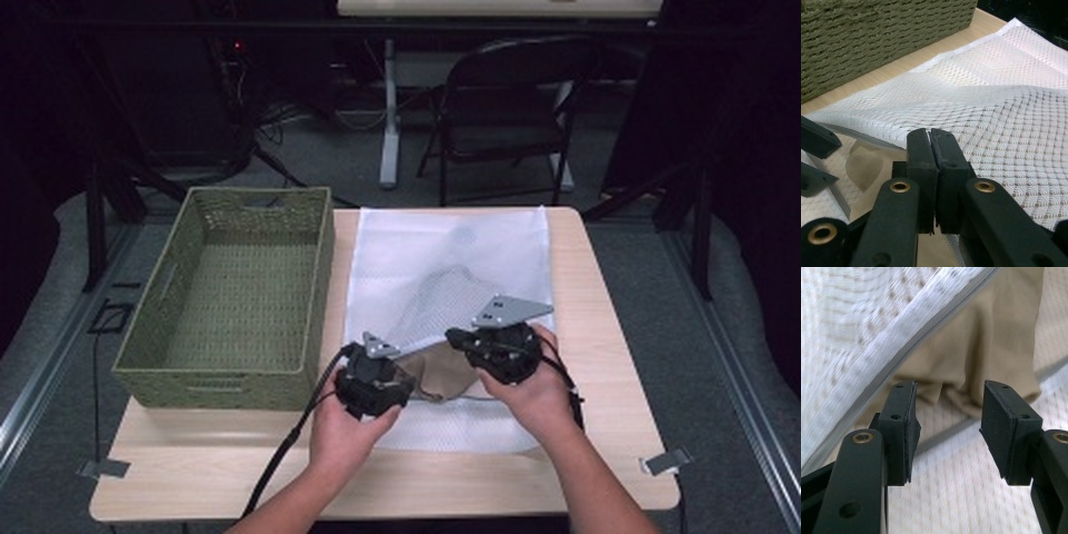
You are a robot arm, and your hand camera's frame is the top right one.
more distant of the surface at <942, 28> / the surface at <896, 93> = The surface at <942, 28>.
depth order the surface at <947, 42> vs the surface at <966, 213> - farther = The surface at <947, 42>.
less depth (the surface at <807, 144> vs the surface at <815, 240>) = The surface at <815, 240>.
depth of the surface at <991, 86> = 34.0 centimeters.
